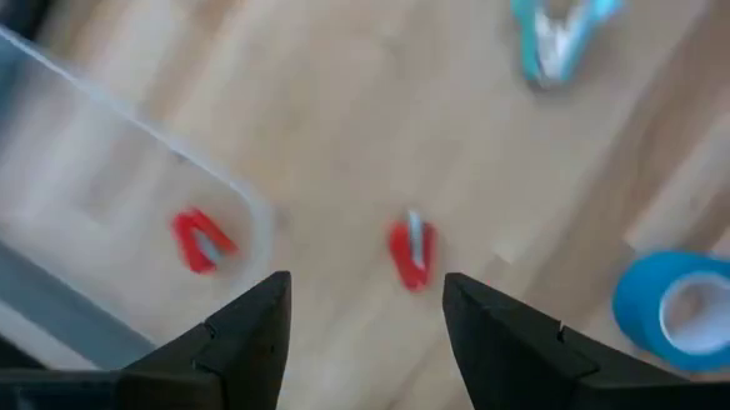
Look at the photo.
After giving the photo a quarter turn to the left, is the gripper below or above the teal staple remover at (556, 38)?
below
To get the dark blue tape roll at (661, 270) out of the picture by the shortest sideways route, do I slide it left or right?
right
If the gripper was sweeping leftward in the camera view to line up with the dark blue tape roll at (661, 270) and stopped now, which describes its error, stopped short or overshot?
overshot
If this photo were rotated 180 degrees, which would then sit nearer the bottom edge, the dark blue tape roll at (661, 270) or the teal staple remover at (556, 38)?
the teal staple remover
